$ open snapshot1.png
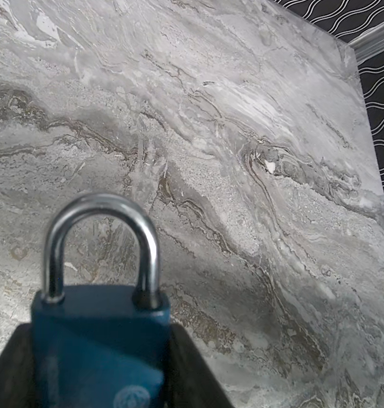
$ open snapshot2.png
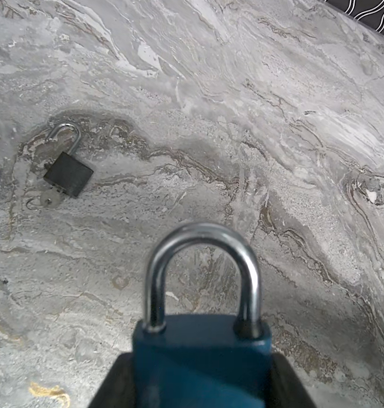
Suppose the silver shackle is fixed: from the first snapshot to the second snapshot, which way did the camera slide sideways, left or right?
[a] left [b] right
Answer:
a
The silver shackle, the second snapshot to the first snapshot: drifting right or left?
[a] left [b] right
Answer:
a
